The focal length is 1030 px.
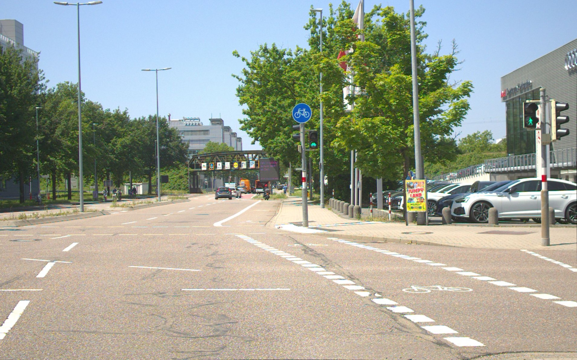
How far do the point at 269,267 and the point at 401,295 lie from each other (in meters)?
4.52

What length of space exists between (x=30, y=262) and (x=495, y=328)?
403 inches

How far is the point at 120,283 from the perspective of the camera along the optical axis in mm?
14413

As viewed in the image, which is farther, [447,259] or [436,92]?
[436,92]

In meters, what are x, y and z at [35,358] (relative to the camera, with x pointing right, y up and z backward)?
(-2.05, -1.48, -8.39)

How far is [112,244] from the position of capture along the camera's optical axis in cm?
2336

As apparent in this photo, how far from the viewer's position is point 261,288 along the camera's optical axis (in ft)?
44.1

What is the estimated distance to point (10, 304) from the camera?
11.9 metres

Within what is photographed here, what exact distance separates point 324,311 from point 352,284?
256 cm

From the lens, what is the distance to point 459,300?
12.1 meters

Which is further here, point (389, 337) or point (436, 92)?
point (436, 92)

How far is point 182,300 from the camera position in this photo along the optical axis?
12279 millimetres

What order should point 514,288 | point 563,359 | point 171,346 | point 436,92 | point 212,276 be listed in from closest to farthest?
point 563,359, point 171,346, point 514,288, point 212,276, point 436,92

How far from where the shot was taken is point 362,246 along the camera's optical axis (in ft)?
71.5

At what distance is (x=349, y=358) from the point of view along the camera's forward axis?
27.7ft

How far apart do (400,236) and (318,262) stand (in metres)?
6.77

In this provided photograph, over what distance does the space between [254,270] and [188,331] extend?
6258 millimetres

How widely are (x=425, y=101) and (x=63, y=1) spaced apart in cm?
2640

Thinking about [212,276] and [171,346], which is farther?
[212,276]

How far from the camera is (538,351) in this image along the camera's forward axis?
8752 millimetres

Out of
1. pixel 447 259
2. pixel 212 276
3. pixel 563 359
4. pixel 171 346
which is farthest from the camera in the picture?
pixel 447 259

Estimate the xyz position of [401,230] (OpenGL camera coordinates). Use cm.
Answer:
(290, -135, -2602)

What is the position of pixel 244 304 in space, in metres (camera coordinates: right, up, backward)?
(-0.50, -1.48, -12.00)
